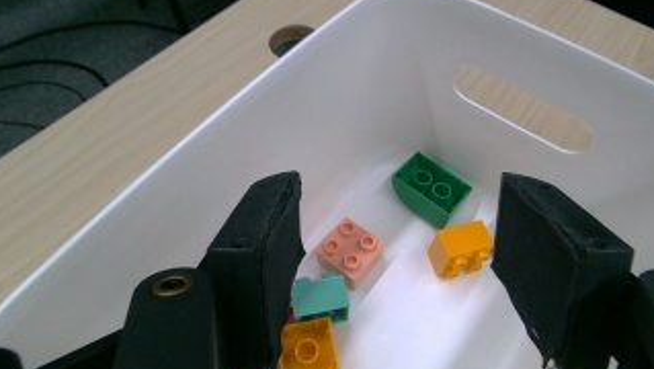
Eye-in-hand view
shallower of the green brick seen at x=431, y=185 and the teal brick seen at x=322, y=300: The teal brick
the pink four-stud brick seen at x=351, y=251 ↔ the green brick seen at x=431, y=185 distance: 0.075 m
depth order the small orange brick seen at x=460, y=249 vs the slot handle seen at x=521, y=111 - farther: The slot handle
